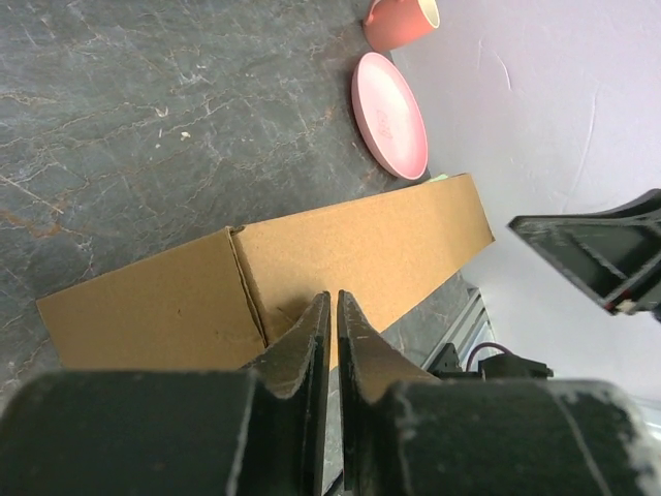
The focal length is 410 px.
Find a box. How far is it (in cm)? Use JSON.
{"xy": [202, 304], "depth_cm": 14.6}
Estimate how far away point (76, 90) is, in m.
0.277
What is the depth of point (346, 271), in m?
0.167
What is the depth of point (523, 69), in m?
0.656
